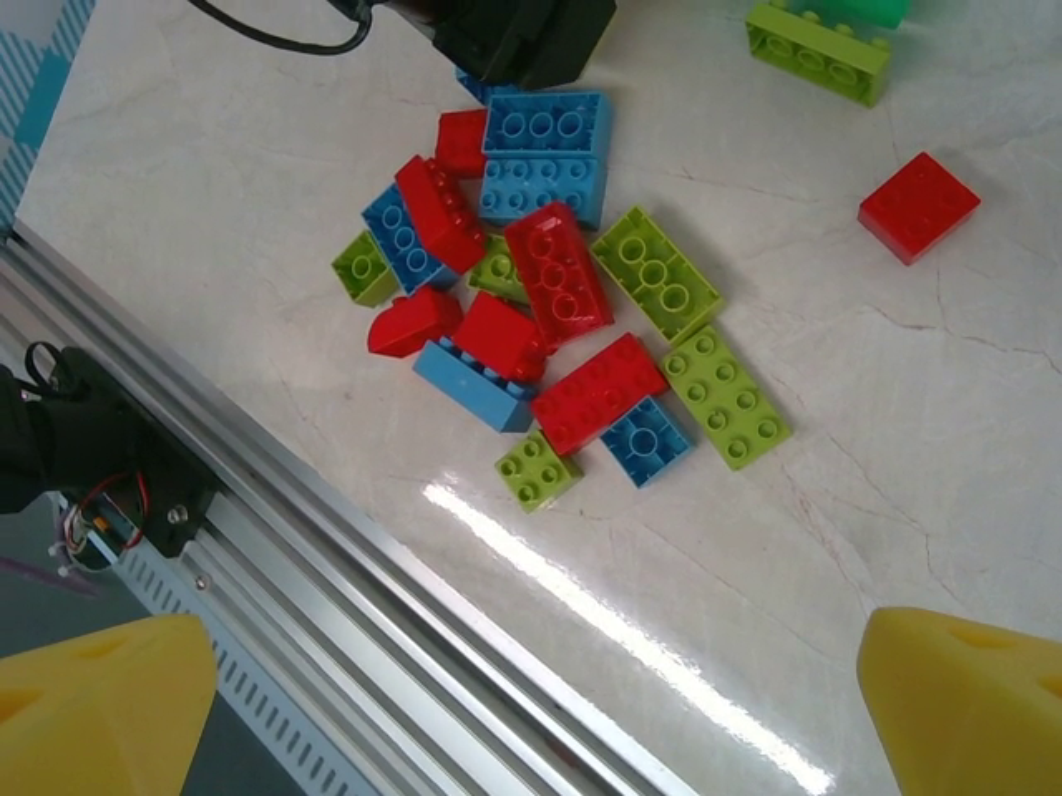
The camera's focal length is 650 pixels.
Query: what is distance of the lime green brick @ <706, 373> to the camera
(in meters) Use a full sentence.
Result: Seen from the camera, the lime green brick @ <706, 373> lies at a depth of 0.308 meters.
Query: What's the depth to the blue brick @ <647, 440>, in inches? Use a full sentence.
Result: From the lens, the blue brick @ <647, 440> is about 12.2 inches away.
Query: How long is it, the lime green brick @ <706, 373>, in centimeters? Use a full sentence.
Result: At full length, the lime green brick @ <706, 373> measures close to 6.2 centimeters.
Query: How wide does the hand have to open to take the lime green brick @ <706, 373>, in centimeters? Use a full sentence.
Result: In reality, the lime green brick @ <706, 373> is 3.1 centimeters wide.
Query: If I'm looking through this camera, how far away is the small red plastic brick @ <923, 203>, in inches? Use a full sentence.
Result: Along the camera's viewing axis, the small red plastic brick @ <923, 203> is 10.5 inches out.
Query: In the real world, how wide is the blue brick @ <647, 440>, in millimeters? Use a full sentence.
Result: Side to side, the width of the blue brick @ <647, 440> is about 33 millimeters.
